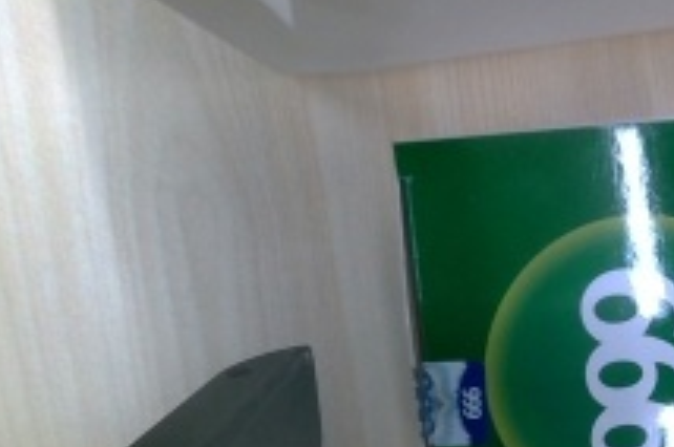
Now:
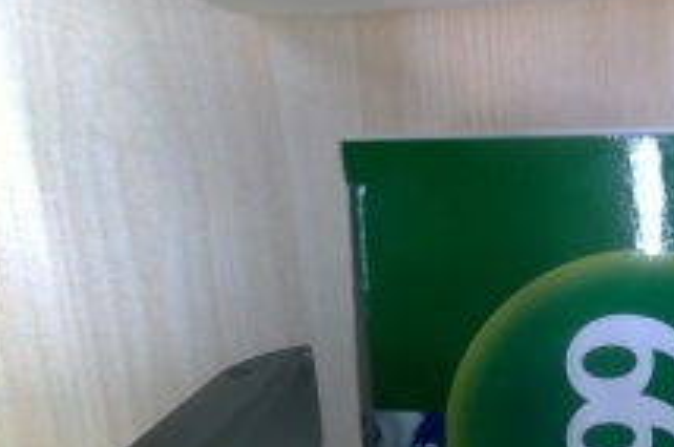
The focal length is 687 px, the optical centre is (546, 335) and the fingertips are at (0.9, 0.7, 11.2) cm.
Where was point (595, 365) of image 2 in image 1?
[604, 312]
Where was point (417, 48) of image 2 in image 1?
[433, 95]
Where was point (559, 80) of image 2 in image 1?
[554, 113]
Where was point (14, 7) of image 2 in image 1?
[96, 84]
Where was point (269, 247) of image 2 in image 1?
[311, 273]
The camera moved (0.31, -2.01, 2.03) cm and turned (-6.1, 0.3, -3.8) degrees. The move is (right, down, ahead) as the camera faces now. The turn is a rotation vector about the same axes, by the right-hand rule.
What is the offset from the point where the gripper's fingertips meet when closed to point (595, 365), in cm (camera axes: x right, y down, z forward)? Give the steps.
Same point in image 1: (604, 312)
Lens distortion: small
Corrected for the turn = (604, 312) rotated by (6.1, -0.3, 3.8) degrees = (605, 242)
Disparity in y = 242 − 365 = -123 px
Pixels from centre = 242 − 335 = -93 px
Depth = (focal length × move down − pixels from centre × move ahead) ÷ disparity = (687 × (-2.01) − (-93) × 2.03) ÷ (-123) = (-1380.87 − (-188.79)) ÷ (-123) = -1192.08 ÷ (-123) = 9.7 cm
Right of the camera = (x − centre x) × depth ÷ focal length = (595 − 546) × 9.7 ÷ 687 = 0.7 cm
Down from the camera = (y − centre y) × depth ÷ focal length = (365 − 335) × 9.7 ÷ 687 = 0.4 cm
From the fingertips = (right, down, depth) − fingertips = (0.7, 0.4, 9.7) − (0.9, 0.7, 11.2) = (-0.2, -0.3, -1.5) cm
Between the fingers? yes
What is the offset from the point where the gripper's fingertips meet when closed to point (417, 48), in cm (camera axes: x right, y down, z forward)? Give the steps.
Same point in image 1: (433, 95)
Lens distortion: small
Corrected for the turn = (433, 95) rotated by (6.1, -0.3, 3.8) degrees = (444, 2)
Disparity in y = 2 − 48 = -46 px
Pixels from centre = 2 − 335 = -333 px
Depth = (focal length × move down − pixels from centre × move ahead) ÷ disparity = (687 × (-2.01) − (-333) × 2.03) ÷ (-46) = (-1380.87 − (-675.99)) ÷ (-46) = -704.88 ÷ (-46) = 15.3 cm
Right of the camera = (x − centre x) × depth ÷ focal length = (417 − 546) × 15.3 ÷ 687 = -2.9 cm
Down from the camera = (y − centre y) × depth ÷ focal length = (48 − 335) × 15.3 ÷ 687 = -6.4 cm
From the fingertips = (right, down, depth) − fingertips = (-2.9, -6.4, 15.3) − (0.9, 0.7, 11.2) = (-3.8, -7.1, 4.1) cm
Between the fingers? no
